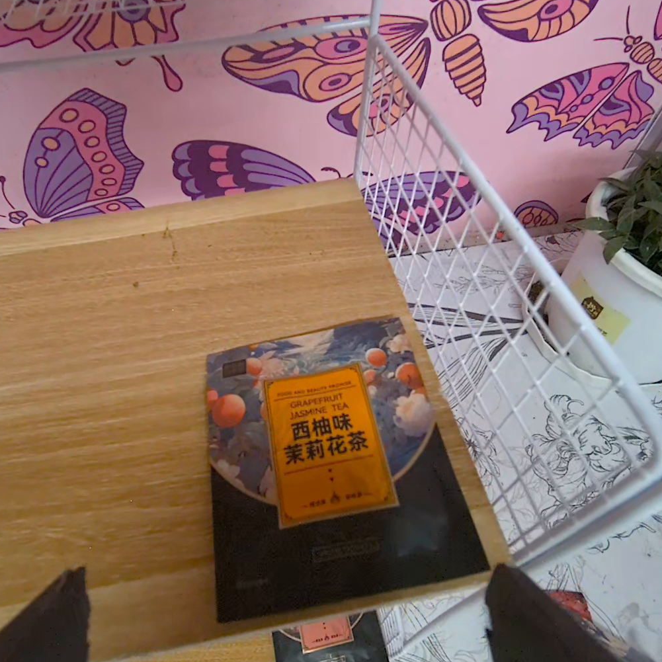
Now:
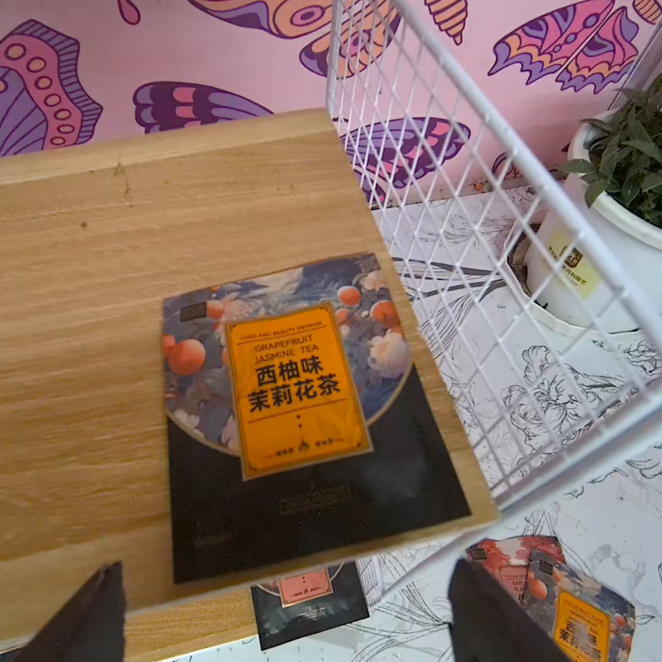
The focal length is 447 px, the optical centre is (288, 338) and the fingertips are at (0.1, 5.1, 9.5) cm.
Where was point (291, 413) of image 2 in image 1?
[323, 466]
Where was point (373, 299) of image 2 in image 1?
[398, 361]
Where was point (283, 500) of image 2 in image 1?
[316, 549]
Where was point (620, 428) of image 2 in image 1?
[621, 499]
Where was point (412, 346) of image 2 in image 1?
[435, 406]
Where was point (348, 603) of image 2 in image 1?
[369, 652]
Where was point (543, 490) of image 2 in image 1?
[563, 545]
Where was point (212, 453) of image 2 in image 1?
[251, 501]
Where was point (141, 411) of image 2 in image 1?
[187, 460]
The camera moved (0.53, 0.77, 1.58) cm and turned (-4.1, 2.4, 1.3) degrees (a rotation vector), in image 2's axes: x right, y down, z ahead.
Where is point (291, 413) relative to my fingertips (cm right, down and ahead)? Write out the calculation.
Match in image 1: (323, 466)
Lens distortion: small, but non-square pixels can throw off triangulation
Depth ≈ 13.6 cm
Right of the camera ≈ 0.1 cm
Down from the camera ≈ 2.1 cm
From the fingertips = (right, down, depth) − fingertips = (0.1, 2.1, 13.6) − (0.1, 5.1, 9.5) = (0.0, -3.0, 4.1) cm
Between the fingers? no
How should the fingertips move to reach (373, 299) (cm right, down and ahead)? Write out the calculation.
Match in image 1: (398, 361)
Lens distortion: small, but non-square pixels can throw off triangulation
Depth ≈ 15.6 cm
Right of the camera = (x − centre x) × depth ÷ focal length = (373 − 288) × 15.6 ÷ 447 = 3.0 cm
Down from the camera = (y − centre y) × depth ÷ focal length = (299 − 338) × 15.6 ÷ 447 = -1.4 cm
From the fingertips = (right, down, depth) − fingertips = (3.0, -1.4, 15.6) − (0.1, 5.1, 9.5) = (2.9, -6.5, 6.1) cm
Between the fingers? no
